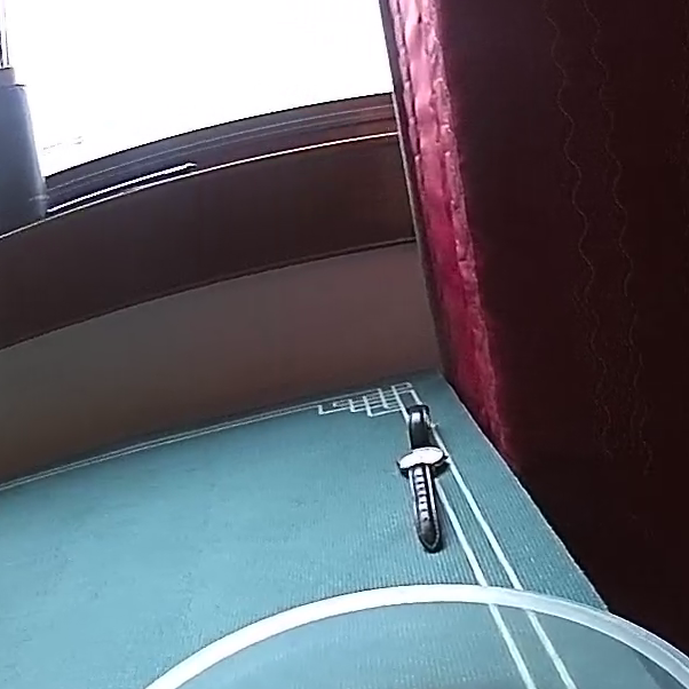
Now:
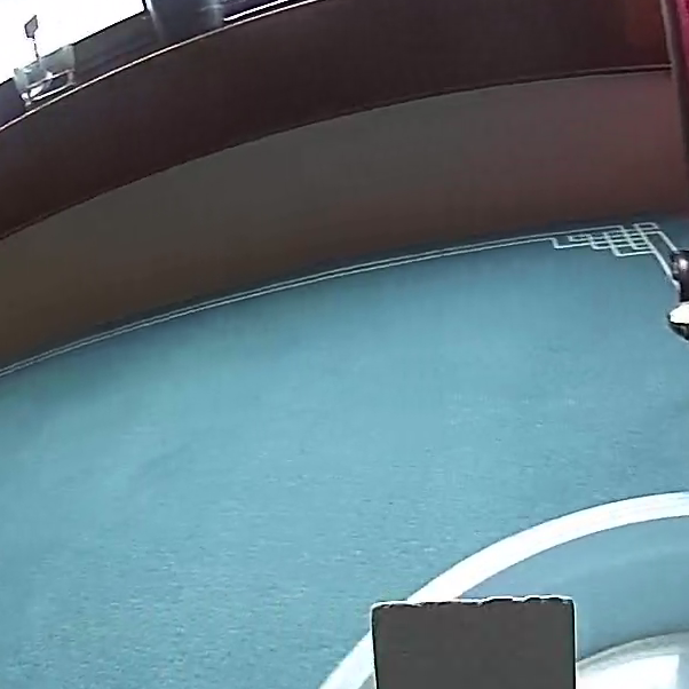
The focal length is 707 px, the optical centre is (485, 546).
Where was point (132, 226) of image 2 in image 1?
out of view
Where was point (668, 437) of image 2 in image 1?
[378, 560]
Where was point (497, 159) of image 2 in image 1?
[273, 336]
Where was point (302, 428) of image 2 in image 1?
[97, 578]
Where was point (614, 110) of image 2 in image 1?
[374, 283]
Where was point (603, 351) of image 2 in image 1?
[341, 498]
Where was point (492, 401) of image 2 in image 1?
[246, 546]
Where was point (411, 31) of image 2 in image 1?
[200, 222]
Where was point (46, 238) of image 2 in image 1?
out of view
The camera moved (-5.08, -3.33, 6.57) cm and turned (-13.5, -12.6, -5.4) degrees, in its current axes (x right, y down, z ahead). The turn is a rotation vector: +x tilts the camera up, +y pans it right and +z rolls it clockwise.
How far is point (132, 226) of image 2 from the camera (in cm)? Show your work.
In image 1: out of view, so can't triangulate
Depth ≈ 56.7 cm
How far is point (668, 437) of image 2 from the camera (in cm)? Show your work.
In image 1: (378, 560)
Lens distortion: too large to triangulate
Depth ≈ 30.1 cm
